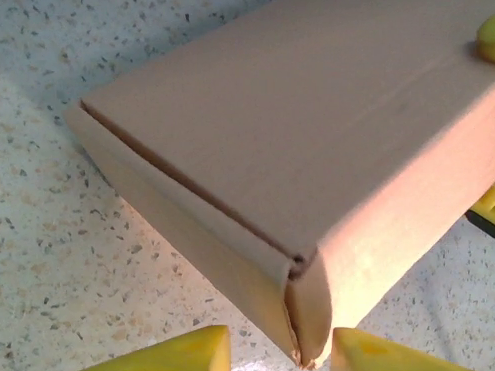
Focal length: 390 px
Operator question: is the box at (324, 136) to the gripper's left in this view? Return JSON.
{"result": false}

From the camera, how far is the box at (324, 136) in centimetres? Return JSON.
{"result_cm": 9.9}

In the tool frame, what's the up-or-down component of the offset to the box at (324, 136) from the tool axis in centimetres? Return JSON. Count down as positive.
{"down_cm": -4.3}

